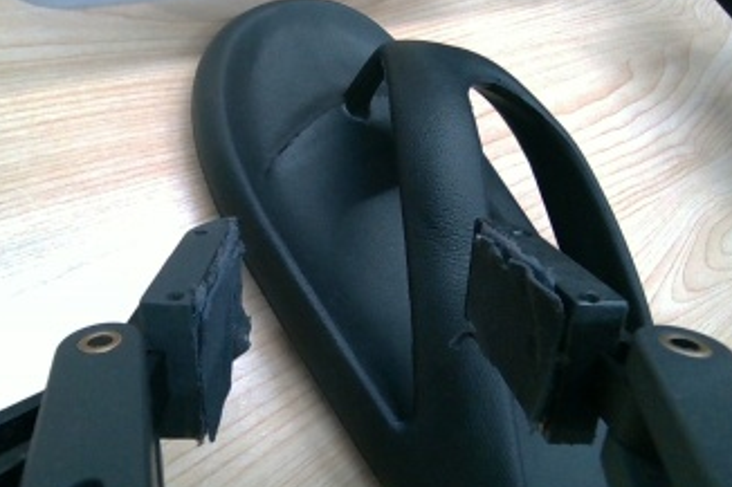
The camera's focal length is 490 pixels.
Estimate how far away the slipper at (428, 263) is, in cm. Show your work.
Real size ~ 11.8 cm
Opposite edges: (292, 343), (587, 171)
Apparent size = sqrt((587 - 292)**2 + (343 - 171)**2) = 341 px
Distance = focal length * real size / apparent size = 490 * 11.8 / 341 = 17.0 cm
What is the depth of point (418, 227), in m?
0.138
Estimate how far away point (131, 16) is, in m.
0.196
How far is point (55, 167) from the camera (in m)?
0.160
